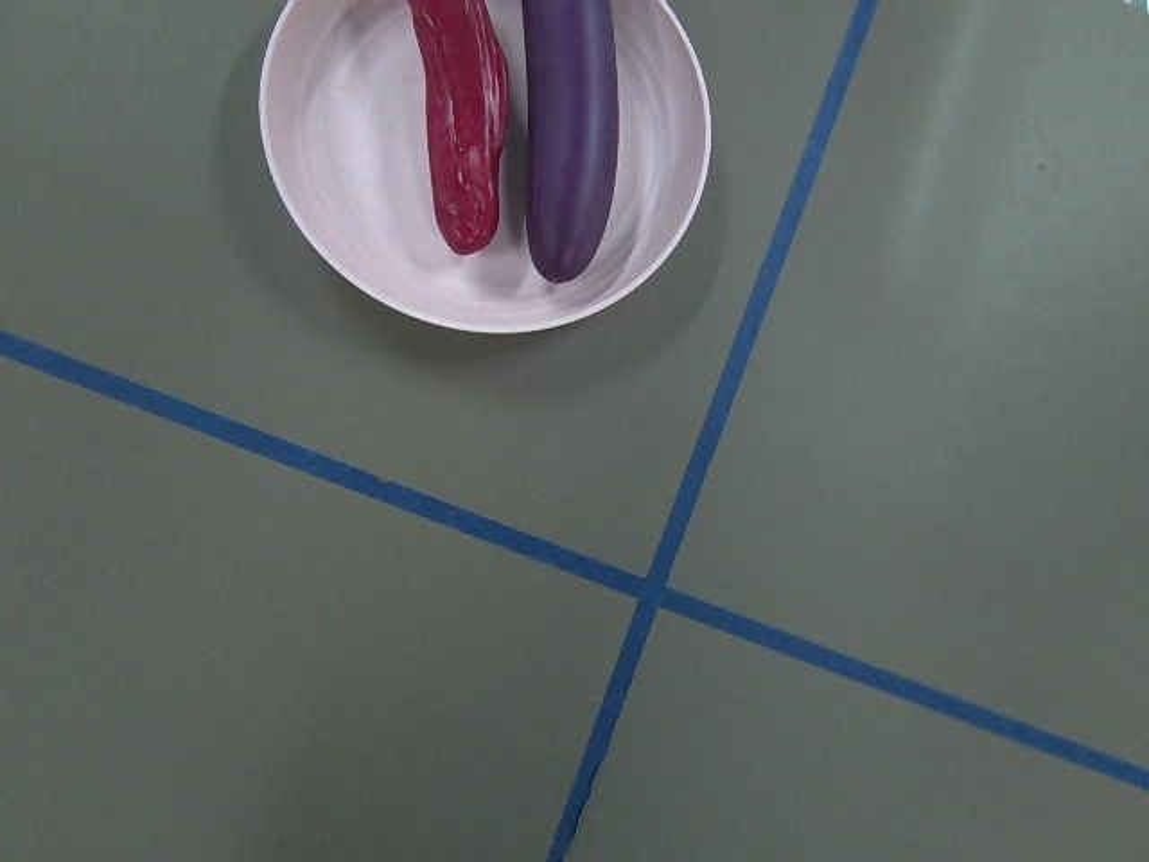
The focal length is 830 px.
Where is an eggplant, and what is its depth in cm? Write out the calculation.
Pixel: (568, 35)
Edges: (529, 142), (618, 140)
Apparent size = √((618 - 529)² + (142 - 140)²) = 89 px
True size ≈ 3.9 cm
Distance = focal length × true size / apparent size = 830 × 3.9 / 89 = 36.4 cm
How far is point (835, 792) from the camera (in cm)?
39.2
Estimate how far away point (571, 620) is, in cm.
38.3
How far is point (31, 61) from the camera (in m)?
0.371
